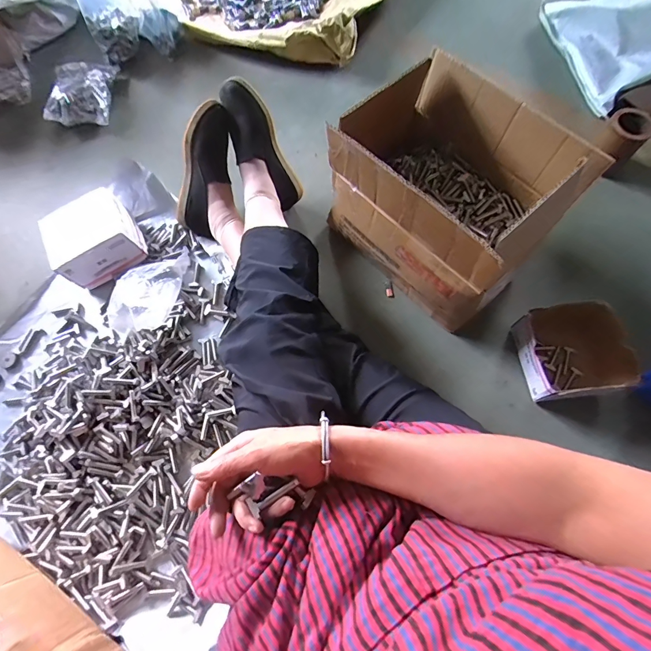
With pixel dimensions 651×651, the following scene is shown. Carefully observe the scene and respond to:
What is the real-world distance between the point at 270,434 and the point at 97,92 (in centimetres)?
100.6

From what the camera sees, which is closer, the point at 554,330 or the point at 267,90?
the point at 554,330

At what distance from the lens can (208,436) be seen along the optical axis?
0.65 meters

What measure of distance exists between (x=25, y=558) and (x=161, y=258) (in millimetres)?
559

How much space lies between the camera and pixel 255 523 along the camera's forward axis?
0.34 metres

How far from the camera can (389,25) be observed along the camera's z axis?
993 millimetres

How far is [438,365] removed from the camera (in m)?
0.70

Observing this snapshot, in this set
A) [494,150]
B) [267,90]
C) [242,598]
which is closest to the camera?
[242,598]

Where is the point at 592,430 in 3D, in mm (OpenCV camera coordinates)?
(473, 187, 667)

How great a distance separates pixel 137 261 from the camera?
759mm

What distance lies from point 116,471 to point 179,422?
0.13 m

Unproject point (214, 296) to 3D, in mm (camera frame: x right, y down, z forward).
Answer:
(-223, -58, 754)

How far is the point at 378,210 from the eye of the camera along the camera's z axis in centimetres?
62.1

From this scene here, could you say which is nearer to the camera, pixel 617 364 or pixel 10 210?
pixel 617 364

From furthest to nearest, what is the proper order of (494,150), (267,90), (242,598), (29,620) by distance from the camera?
(267,90) > (494,150) > (29,620) > (242,598)

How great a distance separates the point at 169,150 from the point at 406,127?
56.3cm

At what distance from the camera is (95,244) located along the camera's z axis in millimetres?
708

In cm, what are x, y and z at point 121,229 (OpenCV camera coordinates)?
(-39.1, -18.3, 72.1)

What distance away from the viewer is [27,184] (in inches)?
35.95

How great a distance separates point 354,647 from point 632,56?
1106mm

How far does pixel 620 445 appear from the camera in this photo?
2.142 ft

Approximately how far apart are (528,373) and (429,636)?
0.56 metres

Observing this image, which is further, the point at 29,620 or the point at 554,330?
the point at 554,330
